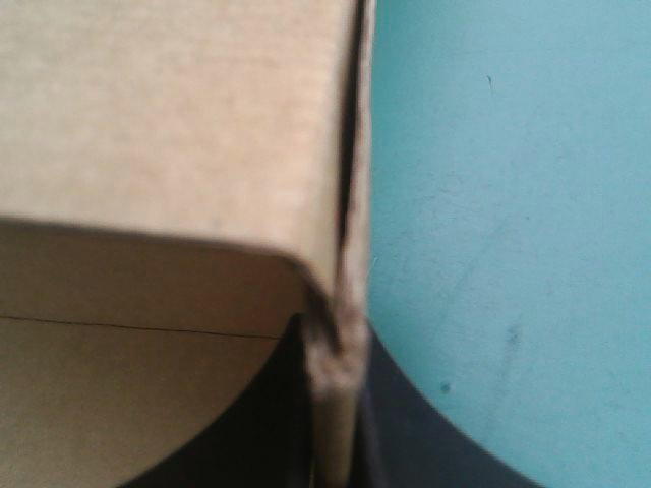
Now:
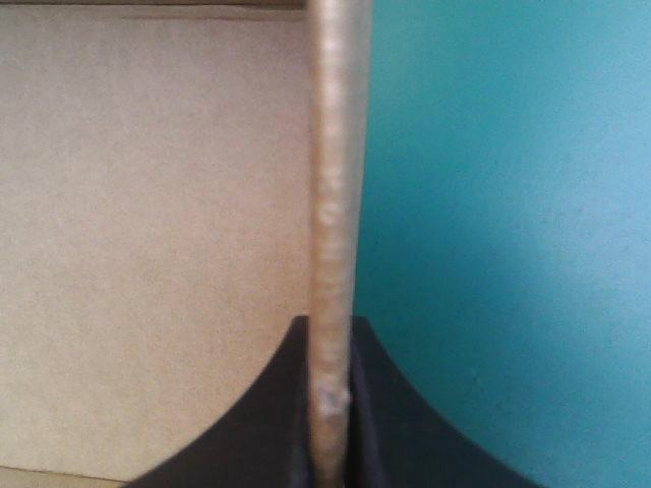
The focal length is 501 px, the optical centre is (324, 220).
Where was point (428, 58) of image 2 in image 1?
out of view
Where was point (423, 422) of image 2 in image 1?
on the gripper
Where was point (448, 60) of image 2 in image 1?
out of view
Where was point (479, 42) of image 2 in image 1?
out of view
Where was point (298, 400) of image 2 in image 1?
on the gripper
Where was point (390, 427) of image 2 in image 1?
on the gripper
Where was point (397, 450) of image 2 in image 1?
on the gripper
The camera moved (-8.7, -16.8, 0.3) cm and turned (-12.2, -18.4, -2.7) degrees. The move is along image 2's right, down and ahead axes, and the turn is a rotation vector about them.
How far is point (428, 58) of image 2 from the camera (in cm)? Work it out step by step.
Match in image 1: out of view, so can't triangulate
Estimated depth ≈ 34.5 cm
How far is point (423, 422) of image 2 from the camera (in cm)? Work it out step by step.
Match in image 1: it moves with the camera, so can't triangulate
Estimated depth ≈ 7.6 cm
